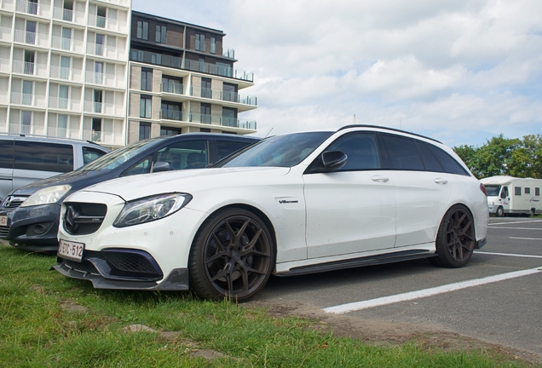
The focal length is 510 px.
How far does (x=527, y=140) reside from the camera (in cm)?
6531

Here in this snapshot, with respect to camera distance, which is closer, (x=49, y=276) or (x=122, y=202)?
(x=122, y=202)

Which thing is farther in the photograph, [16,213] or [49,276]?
[16,213]

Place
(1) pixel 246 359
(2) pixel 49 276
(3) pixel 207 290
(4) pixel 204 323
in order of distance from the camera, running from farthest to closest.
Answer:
1. (2) pixel 49 276
2. (3) pixel 207 290
3. (4) pixel 204 323
4. (1) pixel 246 359

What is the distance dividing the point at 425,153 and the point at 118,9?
5333 cm

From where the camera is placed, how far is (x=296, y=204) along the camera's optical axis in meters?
4.57

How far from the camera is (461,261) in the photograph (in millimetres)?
6148

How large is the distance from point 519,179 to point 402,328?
37492 mm

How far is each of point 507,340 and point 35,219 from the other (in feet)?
17.7

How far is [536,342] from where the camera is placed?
3.20m

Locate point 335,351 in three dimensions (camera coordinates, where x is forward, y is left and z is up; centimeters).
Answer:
(273, -35, -90)

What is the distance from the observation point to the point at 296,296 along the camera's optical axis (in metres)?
4.47

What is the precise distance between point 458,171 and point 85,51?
50884 mm

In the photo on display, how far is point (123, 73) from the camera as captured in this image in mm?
53312

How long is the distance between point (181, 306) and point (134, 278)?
1.40ft

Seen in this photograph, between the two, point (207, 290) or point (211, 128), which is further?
point (211, 128)

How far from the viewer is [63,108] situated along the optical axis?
49.8m

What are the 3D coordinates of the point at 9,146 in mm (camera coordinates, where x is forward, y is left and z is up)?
(8930, 4590, 651)

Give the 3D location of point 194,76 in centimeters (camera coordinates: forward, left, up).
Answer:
(5681, 853, 1205)

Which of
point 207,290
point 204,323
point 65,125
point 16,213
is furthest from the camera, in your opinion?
point 65,125

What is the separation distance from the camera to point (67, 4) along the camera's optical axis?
5128 centimetres

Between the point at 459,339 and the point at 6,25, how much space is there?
54160 millimetres

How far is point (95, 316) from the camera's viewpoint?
11.2ft
